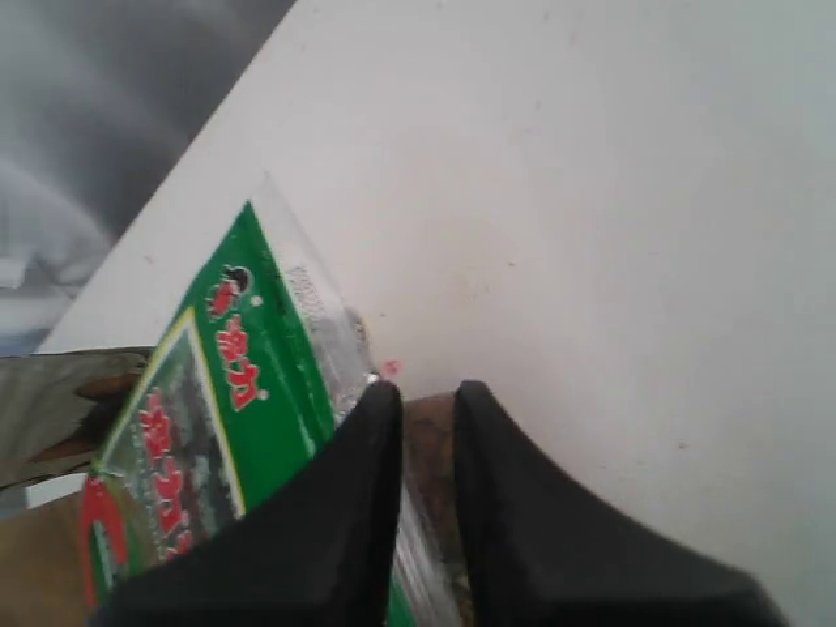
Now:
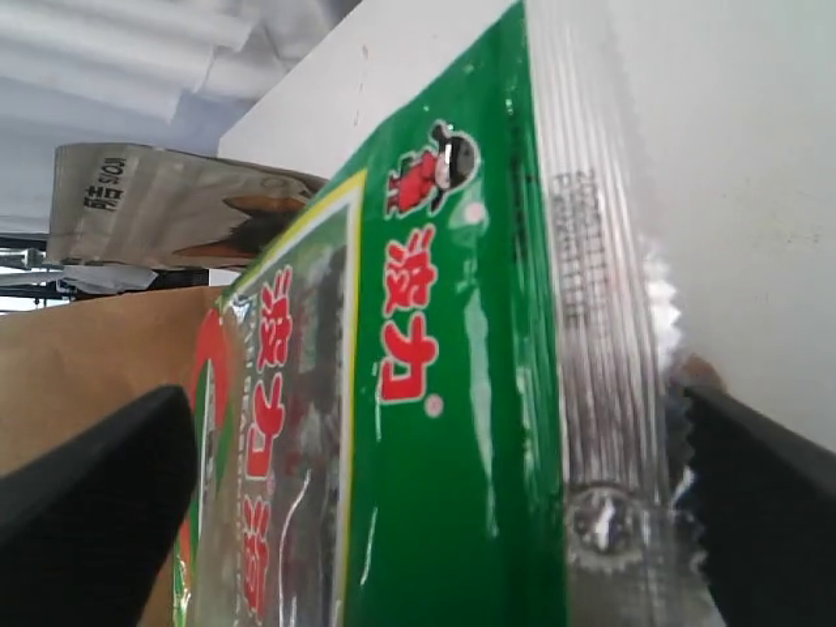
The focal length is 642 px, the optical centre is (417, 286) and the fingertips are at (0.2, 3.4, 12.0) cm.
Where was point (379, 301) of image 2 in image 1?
[220, 364]
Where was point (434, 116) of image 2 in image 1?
[221, 263]
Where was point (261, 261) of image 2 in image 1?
[130, 402]
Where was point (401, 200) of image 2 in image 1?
[217, 310]
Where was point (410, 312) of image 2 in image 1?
[238, 359]
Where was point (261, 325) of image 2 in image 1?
[145, 439]
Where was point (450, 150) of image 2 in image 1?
[234, 276]
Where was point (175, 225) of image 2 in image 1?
[33, 428]
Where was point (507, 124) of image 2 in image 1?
[260, 256]
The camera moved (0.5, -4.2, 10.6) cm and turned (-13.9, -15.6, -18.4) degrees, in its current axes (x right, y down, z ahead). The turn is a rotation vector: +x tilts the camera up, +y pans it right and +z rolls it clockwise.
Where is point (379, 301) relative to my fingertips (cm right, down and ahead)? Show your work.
In image 1: (220, 364)
Lens distortion: small
With the camera's turn undone = (220, 364) rotated by (13.9, 15.6, 18.4) degrees = (408, 173)
Parallax in y = 173 − 301 = -128 px
Pixels from centre = 173 − 286 = -113 px
Depth = (focal length × move down − pixels from centre × move ahead) / parallax = (642 × (-4.2) − (-113) × 10.6) / (-128) = (-2696.4 − (-1197.8)) / (-128) = -1498.6 / (-128) = 11.7 cm
Right of the camera = (x − centre x) × depth / focal length = (379 − 417) × 11.7 / 642 = -0.7 cm
Down from the camera = (y − centre y) × depth / focal length = (301 − 286) × 11.7 / 642 = 0.3 cm
From the fingertips = (right, down, depth) − fingertips = (-0.7, 0.3, 11.7) − (0.2, 3.4, 12.0) = (-0.9, -3.1, -0.3) cm
Between the fingers? no
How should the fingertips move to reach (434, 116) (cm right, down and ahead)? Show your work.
In image 1: (221, 263)
Lens distortion: small
With the camera's turn undone = (221, 263) rotated by (13.9, 15.6, 18.4) degrees = (437, 74)
Parallax in y = 74 − 116 = -42 px
Pixels from centre = 74 − 286 = -212 px
Depth = (focal length × move down − pixels from centre × move ahead) / parallax = (642 × (-4.2) − (-212) × 10.6) / (-42) = (-2696.4 − (-2247.2)) / (-42) = -449.2 / (-42) = 10.7 cm
Right of the camera = (x − centre x) × depth / focal length = (434 − 417) × 10.7 / 642 = 0.3 cm
Down from the camera = (y − centre y) × depth / focal length = (116 − 286) × 10.7 / 642 = -2.8 cm
From the fingertips = (right, down, depth) − fingertips = (0.3, -2.8, 10.7) − (0.2, 3.4, 12.0) = (0.1, -6.2, -1.3) cm
Between the fingers? no
